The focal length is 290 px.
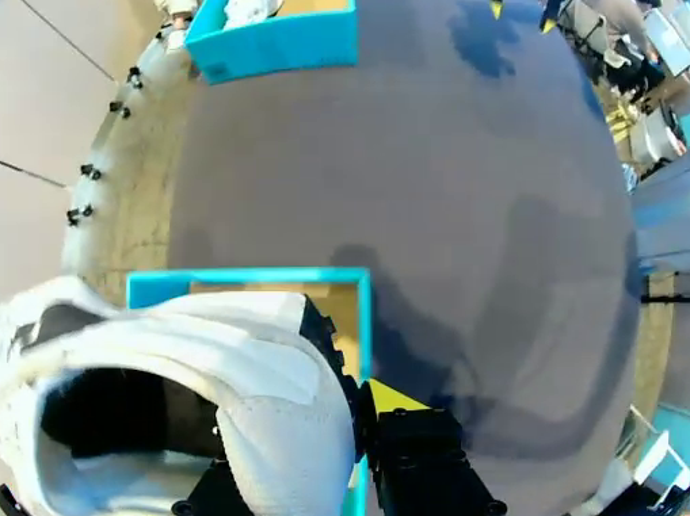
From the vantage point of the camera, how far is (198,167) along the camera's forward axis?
17.73 inches

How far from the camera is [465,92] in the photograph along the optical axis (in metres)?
0.447

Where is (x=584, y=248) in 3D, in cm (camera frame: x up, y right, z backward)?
(2.5, 45.3, -40.1)

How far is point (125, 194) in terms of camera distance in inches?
51.17

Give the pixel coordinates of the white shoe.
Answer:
(269, 442)

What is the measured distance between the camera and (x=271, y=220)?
0.431 metres

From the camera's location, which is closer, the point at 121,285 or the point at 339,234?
the point at 339,234

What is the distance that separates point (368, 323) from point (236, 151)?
0.372 m

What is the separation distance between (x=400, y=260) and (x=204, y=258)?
312 mm

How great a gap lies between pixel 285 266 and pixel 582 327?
0.541 meters

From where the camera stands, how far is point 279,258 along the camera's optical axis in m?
0.423

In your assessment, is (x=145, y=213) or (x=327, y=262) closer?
(x=327, y=262)

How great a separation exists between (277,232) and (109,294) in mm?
1513

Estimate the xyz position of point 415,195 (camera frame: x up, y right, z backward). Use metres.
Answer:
(0.096, 0.108, -0.426)

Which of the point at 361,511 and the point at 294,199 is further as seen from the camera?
the point at 294,199

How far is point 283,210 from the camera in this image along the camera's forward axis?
432mm

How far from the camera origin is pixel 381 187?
1.409 ft

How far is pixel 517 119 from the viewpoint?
0.436 metres
